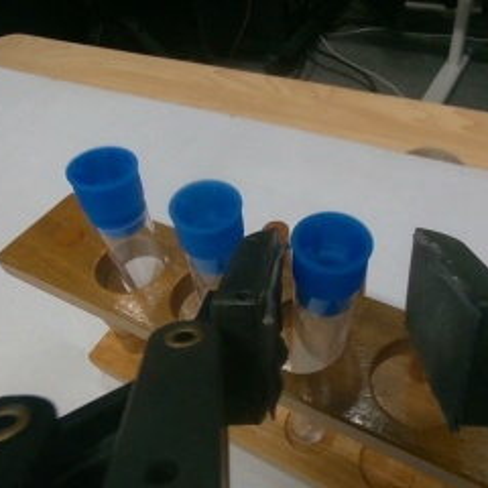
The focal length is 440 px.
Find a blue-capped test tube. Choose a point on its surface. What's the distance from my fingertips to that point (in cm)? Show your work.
Where the fingertips would meet: at (337, 269), depth ≈ 11.2 cm
Blue-capped test tube: at (104, 177), depth ≈ 10.8 cm
Forward = object depth − fingertip depth = 10.8 − 11.2 = -0.4 cm
Right of the fingertips ≈ -5.7 cm
Down from the fingertips ≈ -2.3 cm
Distance = √(forward² + right² + down²) = √((-0.4)² + (-5.7)² + (-2.3)²) = 6.2 cm
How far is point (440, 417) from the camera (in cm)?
10.1
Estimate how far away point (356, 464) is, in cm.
15.9
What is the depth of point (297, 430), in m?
0.168
